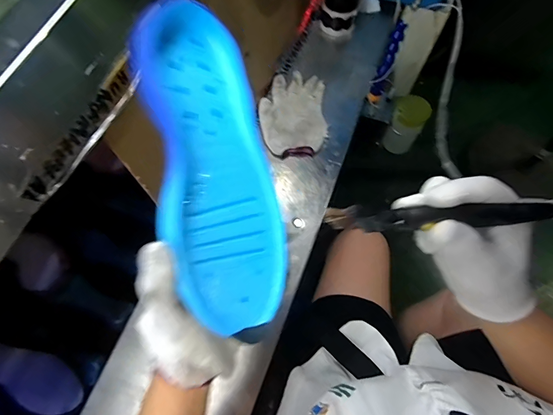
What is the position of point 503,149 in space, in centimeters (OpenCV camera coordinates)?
(92.3, -23.5, 147.9)

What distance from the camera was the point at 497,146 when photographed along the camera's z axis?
149.5cm

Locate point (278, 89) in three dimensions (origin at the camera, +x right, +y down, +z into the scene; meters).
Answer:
(0.003, -0.244, 0.730)

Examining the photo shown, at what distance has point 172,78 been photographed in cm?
26.9

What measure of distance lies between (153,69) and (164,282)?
159mm

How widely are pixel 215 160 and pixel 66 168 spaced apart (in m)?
0.149

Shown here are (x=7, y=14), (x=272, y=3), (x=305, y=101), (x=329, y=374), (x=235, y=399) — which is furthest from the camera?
(x=305, y=101)

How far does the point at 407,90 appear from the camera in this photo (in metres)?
0.936

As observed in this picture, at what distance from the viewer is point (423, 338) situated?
0.462 m

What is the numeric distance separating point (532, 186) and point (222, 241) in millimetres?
1271

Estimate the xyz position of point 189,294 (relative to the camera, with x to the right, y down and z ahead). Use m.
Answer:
(-0.061, 0.061, 0.242)

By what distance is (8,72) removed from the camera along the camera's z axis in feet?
0.763

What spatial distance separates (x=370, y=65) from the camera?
77.9 cm

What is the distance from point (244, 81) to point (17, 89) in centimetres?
16.6

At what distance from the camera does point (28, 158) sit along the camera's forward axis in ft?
0.880

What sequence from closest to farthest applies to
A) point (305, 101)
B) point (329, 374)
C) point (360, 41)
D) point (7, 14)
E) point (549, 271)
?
point (7, 14) → point (329, 374) → point (305, 101) → point (360, 41) → point (549, 271)

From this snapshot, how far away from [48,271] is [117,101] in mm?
329

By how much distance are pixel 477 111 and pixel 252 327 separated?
61.68 inches

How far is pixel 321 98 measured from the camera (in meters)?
0.723

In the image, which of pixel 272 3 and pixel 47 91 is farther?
pixel 272 3

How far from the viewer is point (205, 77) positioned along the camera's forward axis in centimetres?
28.5

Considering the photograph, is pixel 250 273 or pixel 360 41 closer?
pixel 250 273
